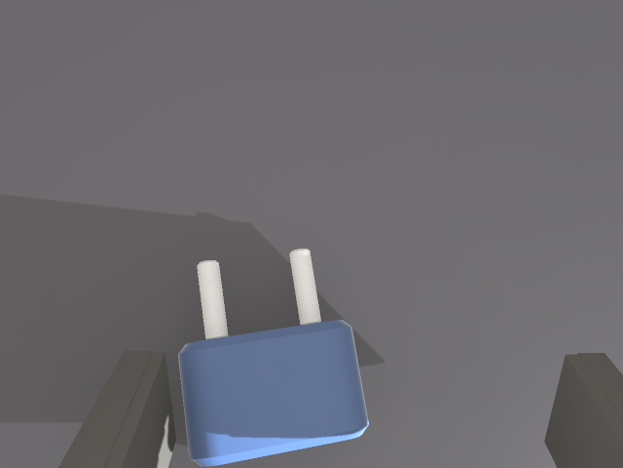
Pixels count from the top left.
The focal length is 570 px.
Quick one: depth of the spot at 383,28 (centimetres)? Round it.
14 centimetres
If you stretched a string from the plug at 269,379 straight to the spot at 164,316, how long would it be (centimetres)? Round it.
3 centimetres
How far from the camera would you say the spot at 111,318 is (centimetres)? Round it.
12 centimetres
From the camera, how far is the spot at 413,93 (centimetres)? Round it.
14 centimetres
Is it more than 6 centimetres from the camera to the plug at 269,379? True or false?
True
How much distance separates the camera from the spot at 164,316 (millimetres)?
120 millimetres
